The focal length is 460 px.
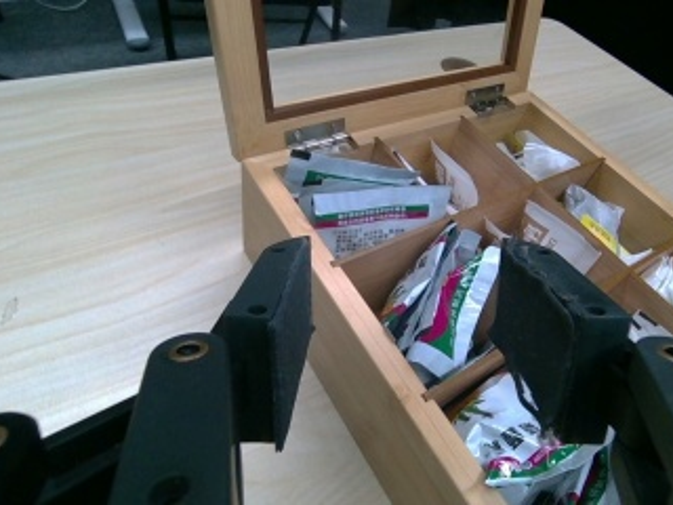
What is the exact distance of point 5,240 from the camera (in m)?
0.278

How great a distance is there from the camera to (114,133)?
1.145ft

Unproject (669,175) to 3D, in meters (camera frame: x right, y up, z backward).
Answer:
(0.324, 0.075, -0.419)

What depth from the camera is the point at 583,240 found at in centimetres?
23.7

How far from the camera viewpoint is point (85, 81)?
1.260ft

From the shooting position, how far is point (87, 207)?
0.302 metres

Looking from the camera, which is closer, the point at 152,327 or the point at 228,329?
the point at 228,329

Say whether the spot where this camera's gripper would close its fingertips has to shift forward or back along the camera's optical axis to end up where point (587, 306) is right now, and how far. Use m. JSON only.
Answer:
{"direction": "back", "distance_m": 0.037}

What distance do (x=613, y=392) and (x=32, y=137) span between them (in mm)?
384

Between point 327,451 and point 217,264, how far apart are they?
130 millimetres

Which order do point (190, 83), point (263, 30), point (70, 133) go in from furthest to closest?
point (190, 83)
point (70, 133)
point (263, 30)

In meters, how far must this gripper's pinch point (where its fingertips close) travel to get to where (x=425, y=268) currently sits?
0.106

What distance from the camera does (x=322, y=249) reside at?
209 mm

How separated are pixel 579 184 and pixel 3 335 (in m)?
0.348

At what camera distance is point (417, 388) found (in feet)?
0.566

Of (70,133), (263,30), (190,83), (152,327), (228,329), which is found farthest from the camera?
(190,83)

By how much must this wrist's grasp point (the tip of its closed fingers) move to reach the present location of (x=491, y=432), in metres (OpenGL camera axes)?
(0.040, -0.061, -0.055)

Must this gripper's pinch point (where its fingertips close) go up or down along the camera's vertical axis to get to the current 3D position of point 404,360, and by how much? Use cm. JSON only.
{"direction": "down", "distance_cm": 3.6}

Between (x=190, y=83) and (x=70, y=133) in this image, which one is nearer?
(x=70, y=133)

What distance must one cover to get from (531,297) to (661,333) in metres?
0.184

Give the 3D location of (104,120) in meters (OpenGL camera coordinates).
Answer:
(-0.176, 0.100, -0.356)

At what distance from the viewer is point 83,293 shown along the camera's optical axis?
263mm

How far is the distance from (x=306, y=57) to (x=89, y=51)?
1.522m

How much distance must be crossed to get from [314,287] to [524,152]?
0.177 metres

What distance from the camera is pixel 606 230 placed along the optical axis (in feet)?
0.889

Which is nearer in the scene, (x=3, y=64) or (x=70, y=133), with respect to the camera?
(x=70, y=133)

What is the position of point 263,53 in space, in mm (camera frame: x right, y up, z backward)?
(-35, 96, -222)
